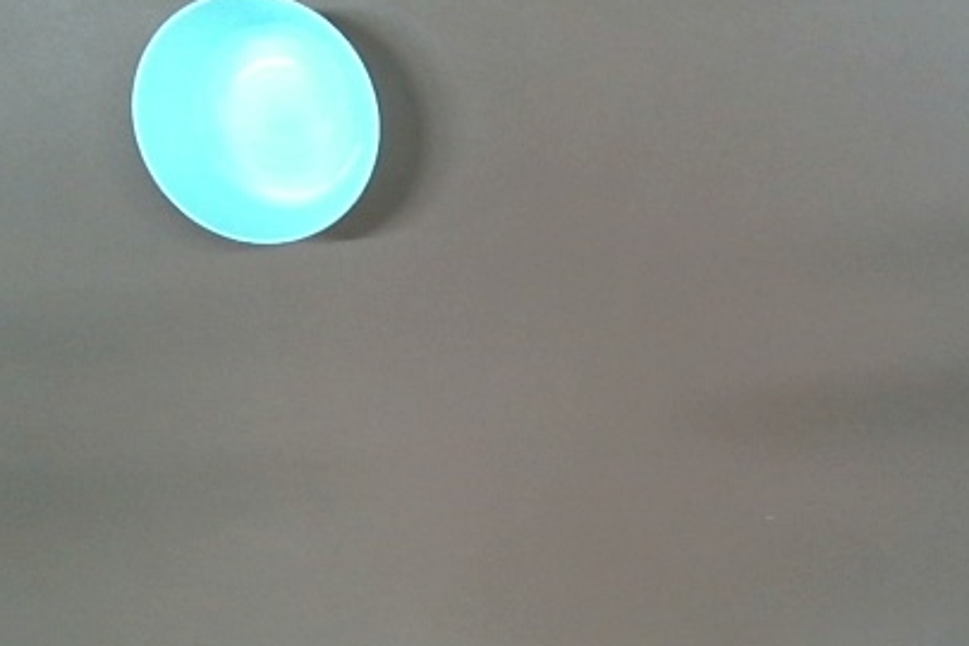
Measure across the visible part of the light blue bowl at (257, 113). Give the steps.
Actual span ≈ 12.1 cm
Opposite edges: (162, 23), (348, 210)
Apparent span = √((348 - 162)² + (210 - 23)²) = 264 px
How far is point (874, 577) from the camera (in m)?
0.564
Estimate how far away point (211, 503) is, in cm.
55.5
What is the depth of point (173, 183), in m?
0.464
